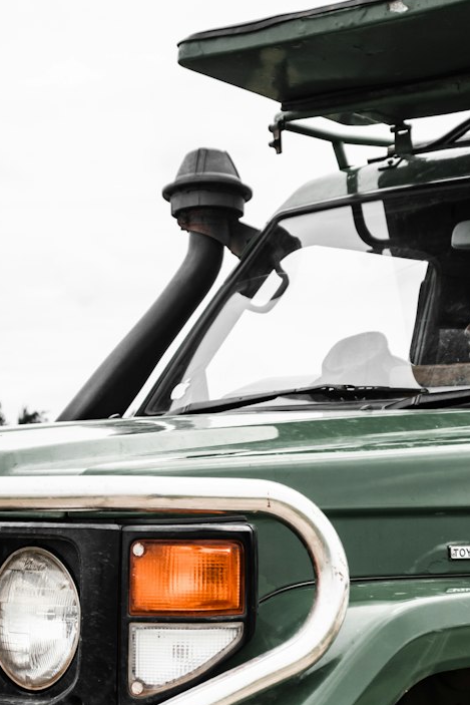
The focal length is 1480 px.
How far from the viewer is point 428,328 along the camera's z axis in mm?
3620

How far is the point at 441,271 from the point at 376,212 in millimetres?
342

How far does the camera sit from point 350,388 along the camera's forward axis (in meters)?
3.38

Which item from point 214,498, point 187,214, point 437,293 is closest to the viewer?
point 214,498

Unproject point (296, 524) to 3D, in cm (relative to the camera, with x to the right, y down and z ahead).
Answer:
(9, 26, 222)

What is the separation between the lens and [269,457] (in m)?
2.36

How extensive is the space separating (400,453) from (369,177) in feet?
6.02

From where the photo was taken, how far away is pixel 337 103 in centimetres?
426

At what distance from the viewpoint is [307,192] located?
4336mm

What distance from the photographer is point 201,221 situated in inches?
183

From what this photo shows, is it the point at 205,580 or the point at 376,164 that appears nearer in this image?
the point at 205,580

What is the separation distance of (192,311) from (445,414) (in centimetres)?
185

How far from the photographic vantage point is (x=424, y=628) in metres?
2.31

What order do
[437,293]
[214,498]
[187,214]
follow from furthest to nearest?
[187,214] → [437,293] → [214,498]

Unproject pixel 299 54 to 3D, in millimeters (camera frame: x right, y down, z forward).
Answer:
(165, -767, 3903)

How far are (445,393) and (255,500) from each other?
1.10 metres

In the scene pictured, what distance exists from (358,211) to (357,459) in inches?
70.5

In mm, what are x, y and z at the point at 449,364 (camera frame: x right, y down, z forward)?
(497, 29, 3456)

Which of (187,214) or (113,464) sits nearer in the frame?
(113,464)

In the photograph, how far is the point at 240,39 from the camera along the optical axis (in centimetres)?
388

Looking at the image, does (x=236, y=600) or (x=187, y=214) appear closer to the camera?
(x=236, y=600)

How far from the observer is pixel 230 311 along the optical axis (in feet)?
13.7

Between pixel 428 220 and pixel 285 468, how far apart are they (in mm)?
1772
